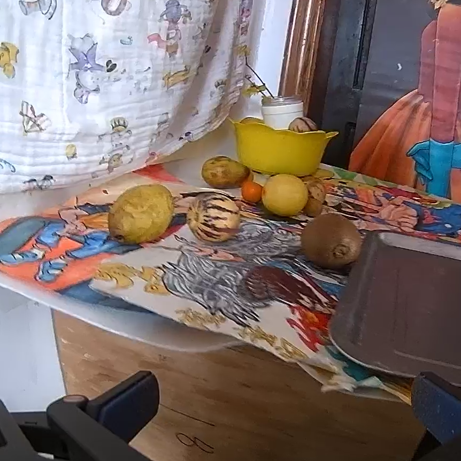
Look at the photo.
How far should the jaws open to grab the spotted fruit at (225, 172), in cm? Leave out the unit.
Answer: 5.2
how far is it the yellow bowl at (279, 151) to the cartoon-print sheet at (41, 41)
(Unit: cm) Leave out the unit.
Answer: 49.1
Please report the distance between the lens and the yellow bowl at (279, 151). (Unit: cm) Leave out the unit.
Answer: 70.5
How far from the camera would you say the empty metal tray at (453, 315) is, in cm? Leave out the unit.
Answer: 32.1
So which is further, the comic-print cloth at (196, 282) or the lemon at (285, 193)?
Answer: lemon
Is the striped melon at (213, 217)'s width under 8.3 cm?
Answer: yep
